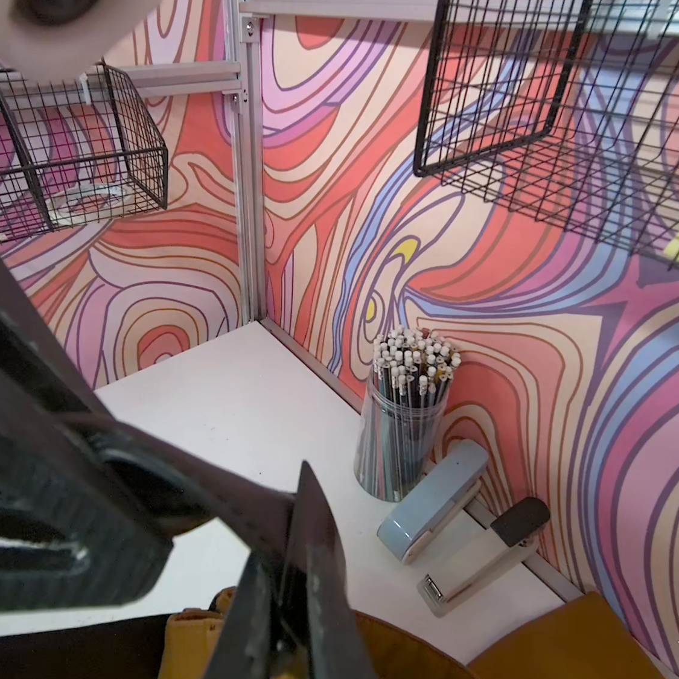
How far does the pencil cup sit to either side of the jaws, in meters? A rough figure will do. Just the number. Positive means left. -> -0.10
Report the distance the pencil cup lies ahead of the fingertips along the gripper's heading. Use meters. A rough figure will do. Just the number. -> 0.28
